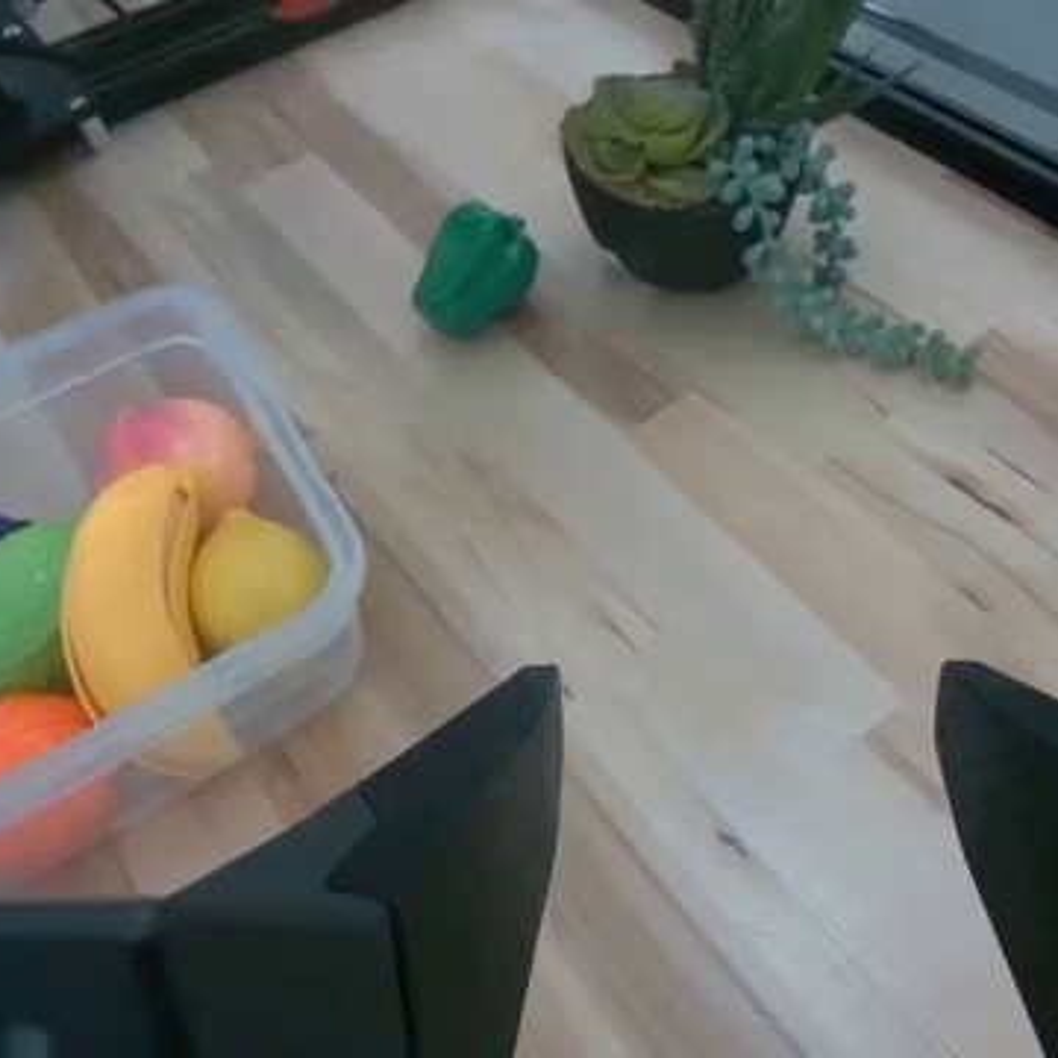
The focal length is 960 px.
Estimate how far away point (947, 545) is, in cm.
33.9
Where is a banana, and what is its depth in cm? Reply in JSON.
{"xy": [133, 650], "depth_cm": 27.5}
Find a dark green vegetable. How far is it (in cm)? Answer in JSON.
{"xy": [486, 260], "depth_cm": 38.8}
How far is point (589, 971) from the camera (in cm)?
26.4
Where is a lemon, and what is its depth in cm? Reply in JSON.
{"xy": [257, 583], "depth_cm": 29.7}
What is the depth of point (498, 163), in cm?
49.0
